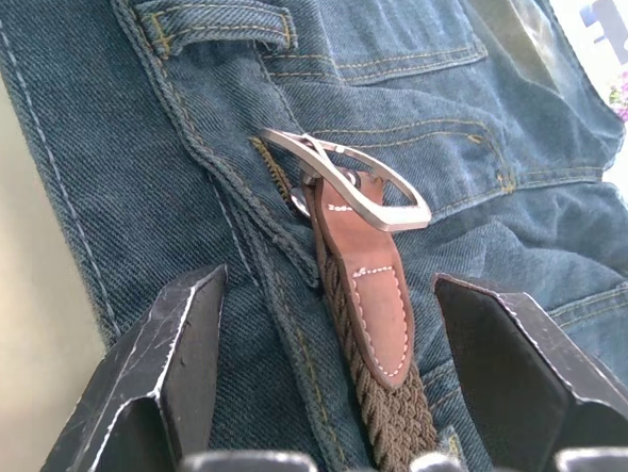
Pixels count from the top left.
If you measured from the camera, how much farther would the spot at pixel <502, 83> be than the spot at pixel <314, 34> in inches?
=> 4.3 in.
If you measured from the camera, how much farther would the spot at pixel <236, 81> be than the spot at pixel <50, 302> in inches?
=> 1.5 in.
If you measured from the camera, how much farther would the spot at pixel <137, 126> be than the spot at pixel <164, 338> in inches?
=> 1.6 in.
Tell me how far into the scene the spot at pixel <593, 64> sits, measured from the camera. Report lengths in inches.
=> 15.7 in.
How far does the spot at pixel <502, 83> sit from the spot at pixel <164, 338> in inches?
=> 10.5 in.
How distant is the spot at pixel <50, 302> from the spot at pixel <137, 126> in inches?
=> 1.9 in.
Roughly how far is the spot at pixel <593, 64> from the spot at pixel <236, 81> in the actual scene in inches?
=> 16.3 in.
